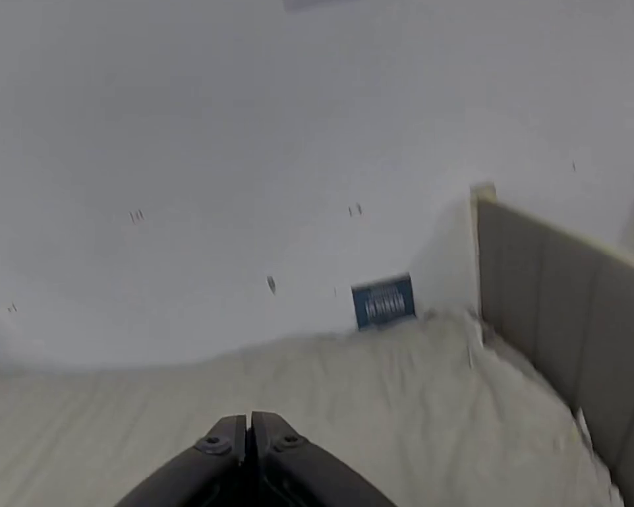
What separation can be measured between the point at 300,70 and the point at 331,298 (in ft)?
2.09

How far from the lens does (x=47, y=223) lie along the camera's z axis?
38.25 inches

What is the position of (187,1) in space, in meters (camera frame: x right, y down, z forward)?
(-0.325, -0.691, 0.828)

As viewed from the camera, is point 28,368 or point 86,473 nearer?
point 86,473

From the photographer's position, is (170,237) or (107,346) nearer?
(170,237)

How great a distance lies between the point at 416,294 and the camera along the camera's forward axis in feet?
3.58

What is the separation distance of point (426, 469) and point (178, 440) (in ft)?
1.67

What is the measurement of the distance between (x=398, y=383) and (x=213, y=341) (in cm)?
59.1

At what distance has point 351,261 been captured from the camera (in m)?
1.05

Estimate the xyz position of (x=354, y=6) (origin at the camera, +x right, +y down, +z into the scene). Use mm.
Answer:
(122, -652, 864)

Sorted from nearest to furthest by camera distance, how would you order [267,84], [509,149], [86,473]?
[86,473], [267,84], [509,149]

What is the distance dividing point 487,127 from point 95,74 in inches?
44.20

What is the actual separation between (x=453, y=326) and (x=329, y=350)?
33.3cm

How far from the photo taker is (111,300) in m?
1.05

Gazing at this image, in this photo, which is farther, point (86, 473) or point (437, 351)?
point (437, 351)

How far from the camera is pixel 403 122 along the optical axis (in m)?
0.96

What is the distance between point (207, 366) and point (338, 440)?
506mm

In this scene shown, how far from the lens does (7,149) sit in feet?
2.93

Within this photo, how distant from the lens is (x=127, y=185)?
95.9cm

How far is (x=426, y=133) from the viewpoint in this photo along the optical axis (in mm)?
967

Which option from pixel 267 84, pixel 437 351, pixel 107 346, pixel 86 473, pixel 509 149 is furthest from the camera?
pixel 107 346

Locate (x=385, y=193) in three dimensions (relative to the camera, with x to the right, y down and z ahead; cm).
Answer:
(18.8, -16.2, 100.8)

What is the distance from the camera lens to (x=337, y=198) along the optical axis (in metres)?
1.01
